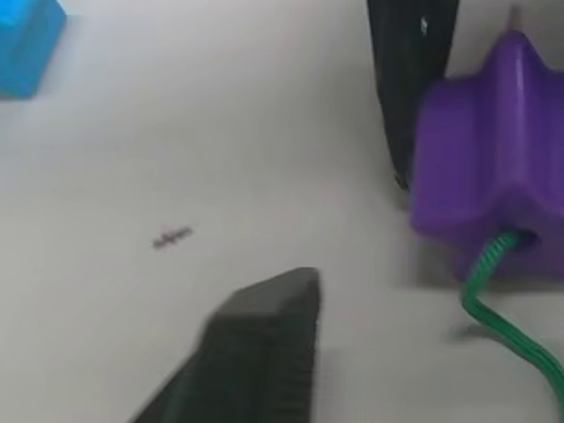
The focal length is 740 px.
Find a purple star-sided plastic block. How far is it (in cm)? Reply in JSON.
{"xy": [514, 149], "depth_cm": 10.4}
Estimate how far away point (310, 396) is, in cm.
9.1
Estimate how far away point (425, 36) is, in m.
0.123
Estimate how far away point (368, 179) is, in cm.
14.0
